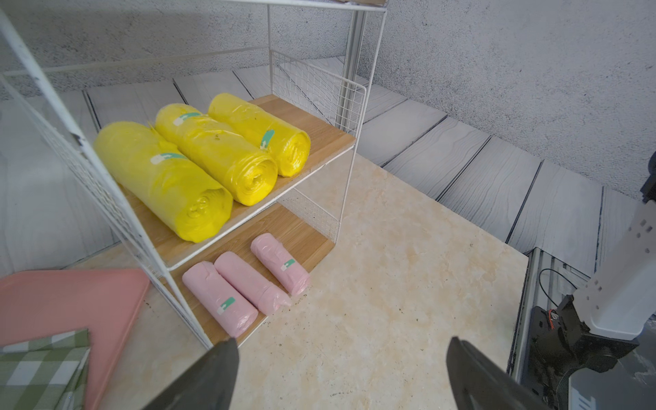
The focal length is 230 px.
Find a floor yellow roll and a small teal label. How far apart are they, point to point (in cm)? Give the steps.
Floor yellow roll: pixel (188, 200), depth ≈ 17.6 cm
Small teal label: pixel (270, 133), depth ≈ 25.1 cm
Offset across the image ≈ 8.5 cm
Depth offset = 25.1 − 17.6 = 7.5 cm
Straight-line distance = √(offset across the image² + depth offset²) = √(8.5² + 7.5²) = 11.3 cm
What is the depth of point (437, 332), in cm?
44.1
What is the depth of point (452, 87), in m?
0.60
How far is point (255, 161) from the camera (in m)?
0.22
